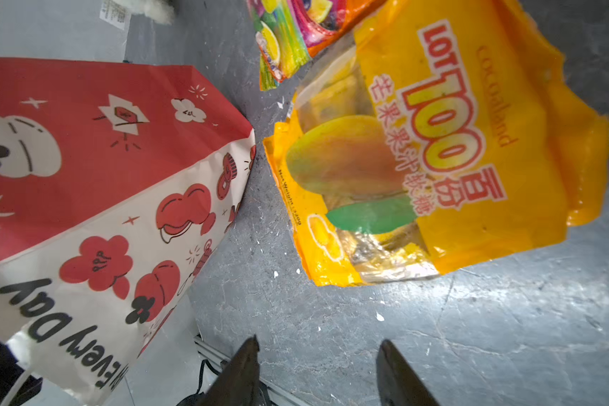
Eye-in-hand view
The bag at column 123, row 147 doesn't move, so does the yellow pack have to travel farther from the camera or closer to the camera to get to it? -> farther
Which direction, right or left, gets the bag at column 123, row 147 over to the yellow pack? -> right
